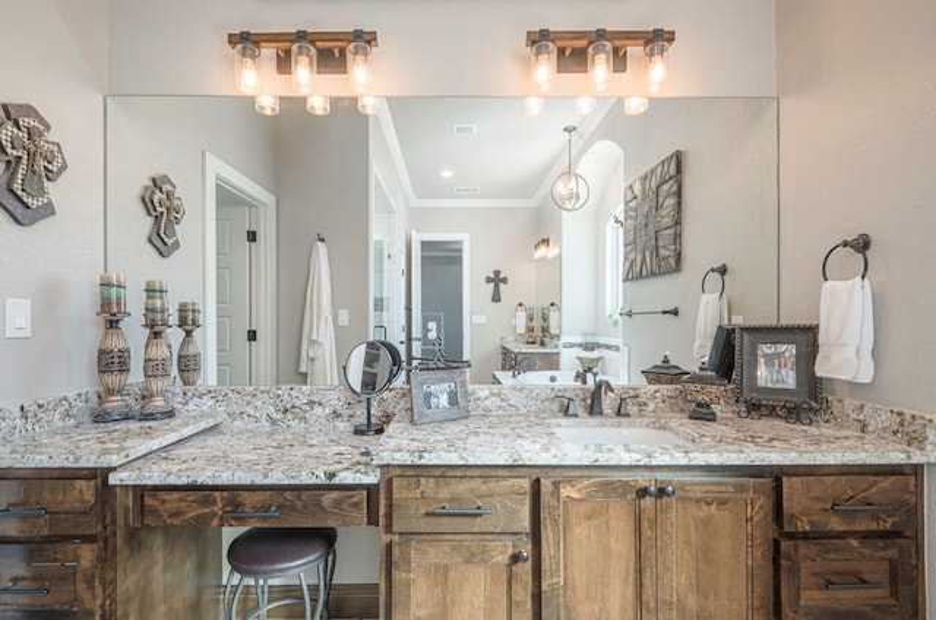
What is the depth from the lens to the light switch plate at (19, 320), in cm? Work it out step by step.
Opposite edges: (18, 298), (18, 338)
Physical size across the view ≈ 12.7 cm
Apparent size = 338 − 298 = 40 px
Focal length ≈ 450 px
Depth = focal length × physical size ÷ apparent size = 450 × 12.7 ÷ 40 = 142.9 cm
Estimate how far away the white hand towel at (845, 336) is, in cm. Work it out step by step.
Opposite edges: (857, 277), (857, 383)
Physical size across the view ≈ 33.6 cm
Apparent size = 383 − 277 = 106 px
Depth = focal length × physical size ÷ apparent size = 450 × 33.6 ÷ 106 = 142.6 cm
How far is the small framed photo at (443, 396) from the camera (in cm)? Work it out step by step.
Opposite edges: (410, 396), (469, 396)
Physical size across the view ≈ 22.0 cm
Apparent size = 469 − 410 = 59 px
Depth = focal length × physical size ÷ apparent size = 450 × 22.0 ÷ 59 = 167.8 cm
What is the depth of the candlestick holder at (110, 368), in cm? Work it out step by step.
Opposite edges: (112, 315), (112, 421)
Physical size across the view ≈ 38.6 cm
Apparent size = 421 − 315 = 106 px
Depth = focal length × physical size ÷ apparent size = 450 × 38.6 ÷ 106 = 163.9 cm
